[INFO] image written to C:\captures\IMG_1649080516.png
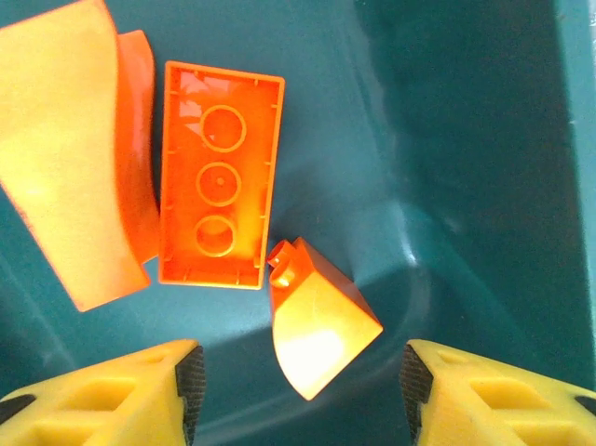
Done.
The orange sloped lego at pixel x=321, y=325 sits 10.2 cm from the camera.
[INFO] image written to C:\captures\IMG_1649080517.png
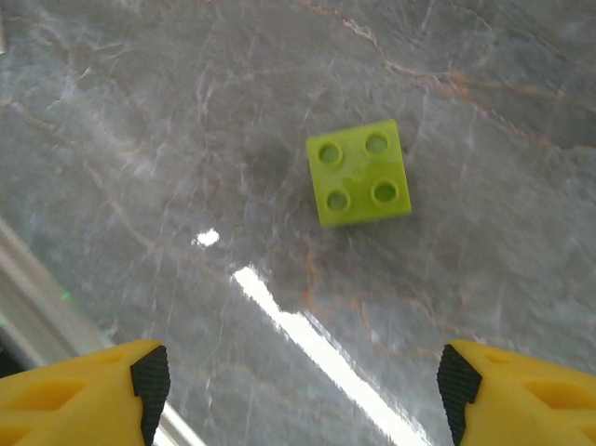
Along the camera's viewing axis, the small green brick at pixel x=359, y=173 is 12.4 cm out.
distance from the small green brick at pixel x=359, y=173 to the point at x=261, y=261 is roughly 5.8 cm
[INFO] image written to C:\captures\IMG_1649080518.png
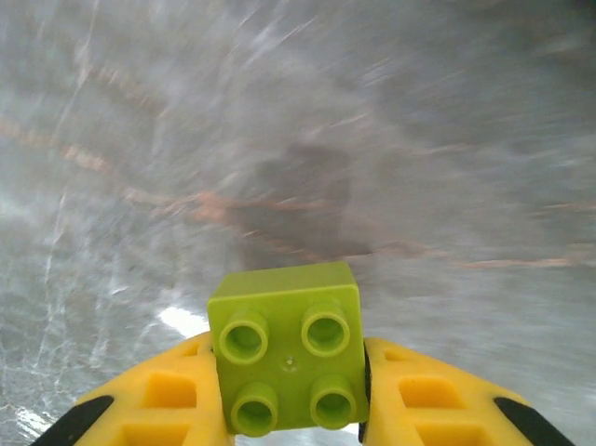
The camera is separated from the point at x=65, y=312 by 12.2 cm.
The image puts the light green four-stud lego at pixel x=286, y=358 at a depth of 7.4 cm.
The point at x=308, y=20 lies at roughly 11.2 cm from the camera.
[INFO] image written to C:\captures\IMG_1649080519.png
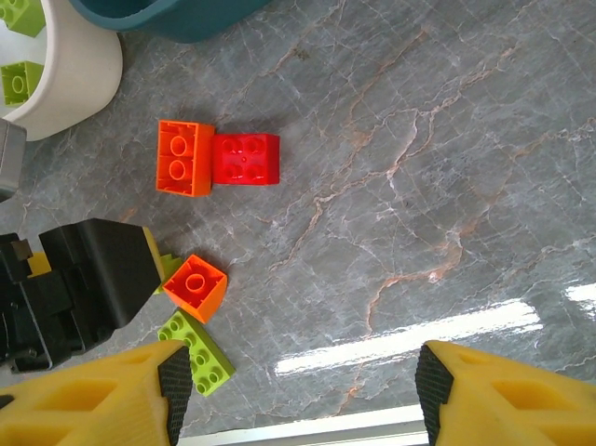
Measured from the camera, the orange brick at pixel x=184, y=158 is 24.3 cm away.
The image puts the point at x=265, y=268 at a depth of 25.2 cm.
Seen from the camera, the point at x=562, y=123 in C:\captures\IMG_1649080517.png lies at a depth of 12.8 cm.
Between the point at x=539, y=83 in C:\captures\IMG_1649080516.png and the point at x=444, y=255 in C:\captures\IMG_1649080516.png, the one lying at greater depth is the point at x=444, y=255 in C:\captures\IMG_1649080516.png.
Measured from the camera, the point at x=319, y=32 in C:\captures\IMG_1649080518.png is 11.3 cm away.
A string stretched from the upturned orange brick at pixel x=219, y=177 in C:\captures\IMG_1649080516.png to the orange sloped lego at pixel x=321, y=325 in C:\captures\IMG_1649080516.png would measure 5.1 cm.
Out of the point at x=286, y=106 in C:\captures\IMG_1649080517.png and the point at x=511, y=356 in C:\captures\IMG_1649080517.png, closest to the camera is the point at x=511, y=356 in C:\captures\IMG_1649080517.png.
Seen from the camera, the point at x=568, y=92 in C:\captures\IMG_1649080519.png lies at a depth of 17.8 cm.
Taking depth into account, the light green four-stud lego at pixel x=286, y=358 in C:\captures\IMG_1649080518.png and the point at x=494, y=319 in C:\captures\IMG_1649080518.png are 8.5 cm apart.
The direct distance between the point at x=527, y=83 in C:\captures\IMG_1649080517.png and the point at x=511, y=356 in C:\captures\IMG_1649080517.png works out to 10.0 cm.
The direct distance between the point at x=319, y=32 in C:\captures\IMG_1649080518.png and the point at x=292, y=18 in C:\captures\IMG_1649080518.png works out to 0.9 cm.
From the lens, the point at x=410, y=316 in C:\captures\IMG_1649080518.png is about 12.3 cm away.
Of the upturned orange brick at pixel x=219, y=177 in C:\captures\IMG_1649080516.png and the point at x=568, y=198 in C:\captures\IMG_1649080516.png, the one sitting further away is the upturned orange brick at pixel x=219, y=177 in C:\captures\IMG_1649080516.png.
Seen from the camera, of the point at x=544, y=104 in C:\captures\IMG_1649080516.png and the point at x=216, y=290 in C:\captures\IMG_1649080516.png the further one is the point at x=216, y=290 in C:\captures\IMG_1649080516.png.
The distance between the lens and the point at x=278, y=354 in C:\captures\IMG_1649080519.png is 25.8 cm.
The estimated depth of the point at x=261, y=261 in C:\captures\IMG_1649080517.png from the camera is 15.4 cm.
